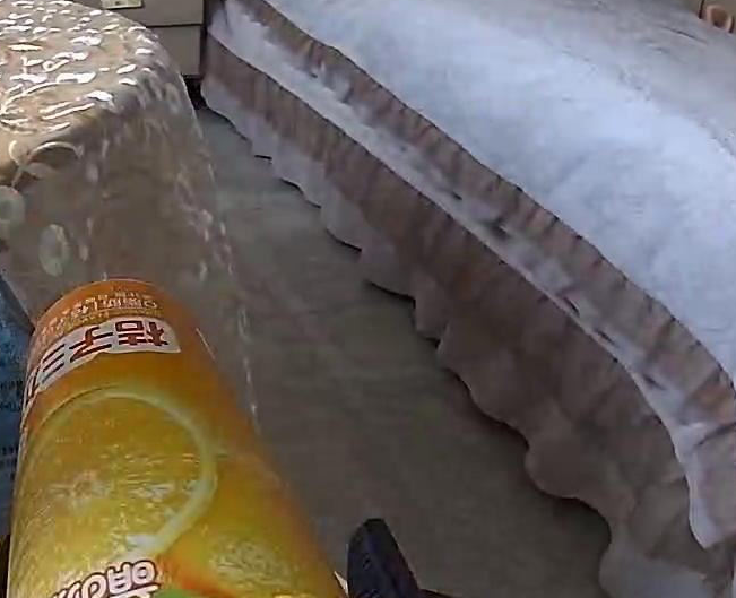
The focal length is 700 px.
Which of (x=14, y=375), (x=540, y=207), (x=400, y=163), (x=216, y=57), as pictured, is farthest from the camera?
(x=216, y=57)

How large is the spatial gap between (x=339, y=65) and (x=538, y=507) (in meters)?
0.80

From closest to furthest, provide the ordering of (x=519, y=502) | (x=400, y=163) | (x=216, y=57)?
(x=519, y=502)
(x=400, y=163)
(x=216, y=57)

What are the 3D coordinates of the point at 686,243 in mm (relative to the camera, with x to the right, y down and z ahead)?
(306, -58, 610)

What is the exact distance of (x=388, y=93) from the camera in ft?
3.53

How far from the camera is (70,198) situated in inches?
12.19

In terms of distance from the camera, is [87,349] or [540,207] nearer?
[87,349]

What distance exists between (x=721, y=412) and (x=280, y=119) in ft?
3.78

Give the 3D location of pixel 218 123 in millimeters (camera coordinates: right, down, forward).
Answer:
(-386, -479, 1813)

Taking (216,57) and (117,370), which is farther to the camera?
(216,57)

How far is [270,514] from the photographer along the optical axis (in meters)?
0.08

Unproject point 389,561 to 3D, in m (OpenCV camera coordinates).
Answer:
(0.004, 0.038, 0.098)

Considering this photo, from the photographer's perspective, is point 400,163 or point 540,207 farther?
point 400,163

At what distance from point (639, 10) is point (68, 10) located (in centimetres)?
162.2

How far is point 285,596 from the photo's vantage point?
0.212 ft

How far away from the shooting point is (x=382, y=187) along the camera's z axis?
1155 millimetres

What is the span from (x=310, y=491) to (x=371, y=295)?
1.474 ft

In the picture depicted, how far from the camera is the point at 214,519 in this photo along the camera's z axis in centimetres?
7.2

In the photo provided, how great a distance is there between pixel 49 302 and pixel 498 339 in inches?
28.26

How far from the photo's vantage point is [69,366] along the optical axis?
0.343 ft

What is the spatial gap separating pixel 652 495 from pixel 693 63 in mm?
763

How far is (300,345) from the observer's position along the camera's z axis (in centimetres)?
107.6

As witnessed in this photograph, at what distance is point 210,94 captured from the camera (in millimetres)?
1849
